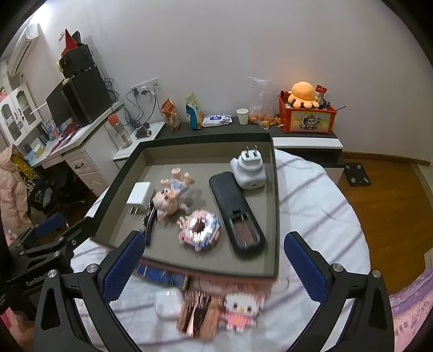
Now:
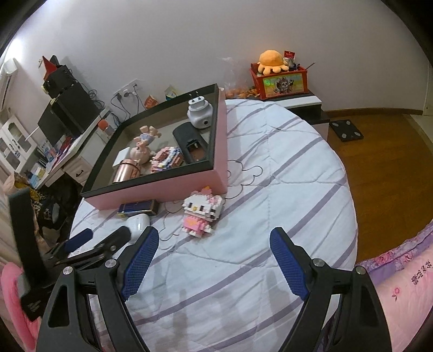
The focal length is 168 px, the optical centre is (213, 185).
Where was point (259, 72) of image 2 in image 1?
[288, 102]
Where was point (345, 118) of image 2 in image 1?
[357, 161]
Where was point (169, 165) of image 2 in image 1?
[208, 241]
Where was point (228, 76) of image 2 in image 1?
[256, 98]
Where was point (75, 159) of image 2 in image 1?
[77, 151]
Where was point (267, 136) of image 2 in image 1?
[318, 224]
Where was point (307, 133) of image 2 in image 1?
[352, 225]
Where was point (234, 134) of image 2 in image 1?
[284, 210]
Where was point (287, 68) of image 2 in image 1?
[317, 104]
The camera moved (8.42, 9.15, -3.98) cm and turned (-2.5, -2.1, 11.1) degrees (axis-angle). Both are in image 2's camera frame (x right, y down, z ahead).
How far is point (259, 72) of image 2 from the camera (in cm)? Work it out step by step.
In image 1: (288, 102)
Lens distortion: too large to triangulate
Estimated depth ≈ 80.7 cm
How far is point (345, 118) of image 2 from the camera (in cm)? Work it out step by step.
In image 1: (357, 161)
Lens distortion: too large to triangulate
Estimated depth ≈ 107.3 cm
